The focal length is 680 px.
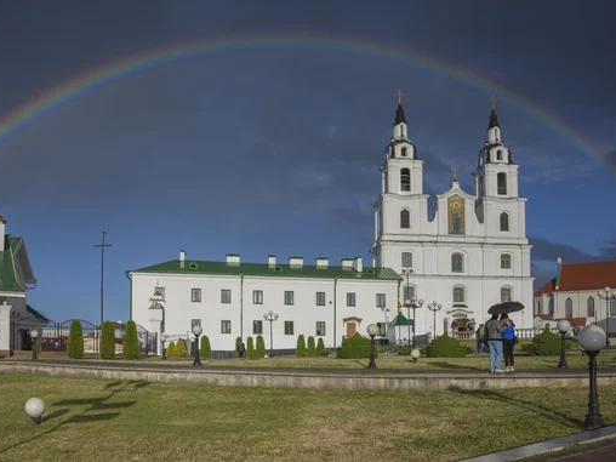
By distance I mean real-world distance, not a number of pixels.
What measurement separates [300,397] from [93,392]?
5.29 meters

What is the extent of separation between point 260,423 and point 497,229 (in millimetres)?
70619

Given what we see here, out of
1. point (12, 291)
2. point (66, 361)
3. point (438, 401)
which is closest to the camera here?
point (438, 401)

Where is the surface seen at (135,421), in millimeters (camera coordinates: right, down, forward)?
(-3062, 3377, 12217)

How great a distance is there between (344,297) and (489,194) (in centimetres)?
2457

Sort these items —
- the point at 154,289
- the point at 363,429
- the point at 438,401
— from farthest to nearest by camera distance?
the point at 154,289 → the point at 438,401 → the point at 363,429

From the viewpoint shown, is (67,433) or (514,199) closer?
(67,433)

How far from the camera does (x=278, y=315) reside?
6288cm

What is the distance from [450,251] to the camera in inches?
3034

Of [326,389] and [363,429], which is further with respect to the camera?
[326,389]

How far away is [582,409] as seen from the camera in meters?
11.7

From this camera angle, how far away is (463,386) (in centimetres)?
1506

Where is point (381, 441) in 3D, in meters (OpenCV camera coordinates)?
(1.06, 3.04, 9.83)

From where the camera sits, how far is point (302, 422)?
38.1ft

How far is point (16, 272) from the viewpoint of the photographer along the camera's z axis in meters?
39.5

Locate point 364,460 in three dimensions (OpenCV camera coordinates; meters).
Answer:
(0.73, 2.95, 8.79)

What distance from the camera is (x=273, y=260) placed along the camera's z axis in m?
68.1

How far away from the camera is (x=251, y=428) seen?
1119 centimetres

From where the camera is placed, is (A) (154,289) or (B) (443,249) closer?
(A) (154,289)

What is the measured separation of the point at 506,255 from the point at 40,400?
71.5m

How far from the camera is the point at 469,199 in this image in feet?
260

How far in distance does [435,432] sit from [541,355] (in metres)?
19.0

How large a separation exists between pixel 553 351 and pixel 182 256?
45.0 meters
